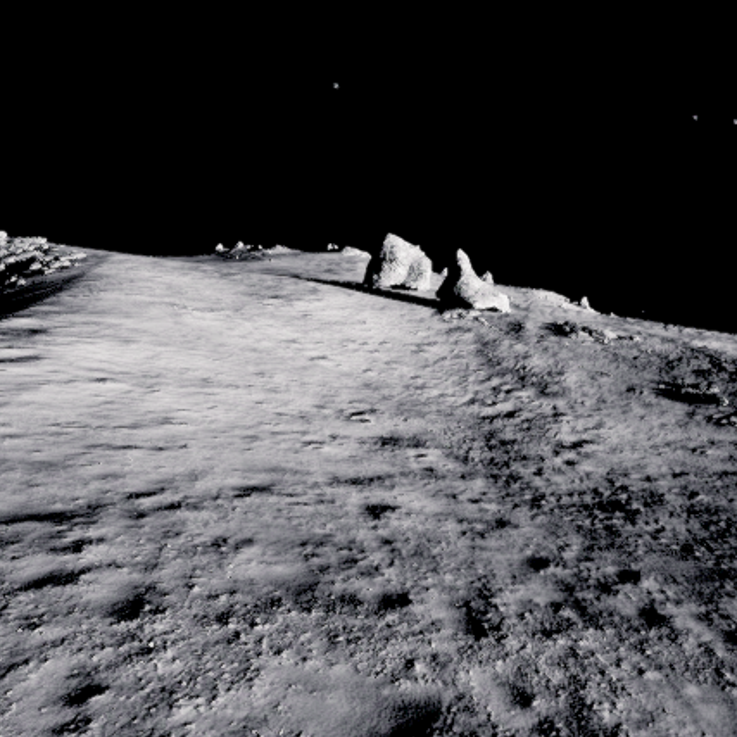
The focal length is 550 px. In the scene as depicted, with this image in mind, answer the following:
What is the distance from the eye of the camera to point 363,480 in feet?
44.4

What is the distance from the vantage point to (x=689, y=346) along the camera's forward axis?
1908 inches

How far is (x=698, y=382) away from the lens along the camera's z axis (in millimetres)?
38152

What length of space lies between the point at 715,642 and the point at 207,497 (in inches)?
317

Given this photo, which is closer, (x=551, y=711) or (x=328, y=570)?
(x=551, y=711)

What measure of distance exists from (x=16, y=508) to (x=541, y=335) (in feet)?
147

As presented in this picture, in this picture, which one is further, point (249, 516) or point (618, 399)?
point (618, 399)

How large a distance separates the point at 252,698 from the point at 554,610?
195 inches

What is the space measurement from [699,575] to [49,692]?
11.2 meters

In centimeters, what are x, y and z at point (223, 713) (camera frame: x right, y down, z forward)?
(-120, 285, 450)

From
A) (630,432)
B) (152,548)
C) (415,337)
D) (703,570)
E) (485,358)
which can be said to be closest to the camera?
(152,548)

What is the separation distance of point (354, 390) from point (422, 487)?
45.8 ft

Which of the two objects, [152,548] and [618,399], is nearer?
[152,548]

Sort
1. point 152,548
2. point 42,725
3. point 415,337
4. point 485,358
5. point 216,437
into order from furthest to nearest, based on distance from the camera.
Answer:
1. point 415,337
2. point 485,358
3. point 216,437
4. point 152,548
5. point 42,725

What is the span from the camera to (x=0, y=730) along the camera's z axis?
3841mm

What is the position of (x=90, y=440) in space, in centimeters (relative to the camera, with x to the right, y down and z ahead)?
(-614, 161, 1180)

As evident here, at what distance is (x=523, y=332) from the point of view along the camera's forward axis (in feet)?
160

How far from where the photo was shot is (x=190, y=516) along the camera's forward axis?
28.7ft

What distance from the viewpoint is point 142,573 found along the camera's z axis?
6.58 meters

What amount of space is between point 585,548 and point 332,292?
150 ft

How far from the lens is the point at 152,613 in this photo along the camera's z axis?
18.9 ft

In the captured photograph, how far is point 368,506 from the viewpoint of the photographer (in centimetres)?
1151

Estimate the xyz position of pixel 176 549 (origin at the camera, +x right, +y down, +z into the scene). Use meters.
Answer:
(-2.65, 2.50, 7.45)
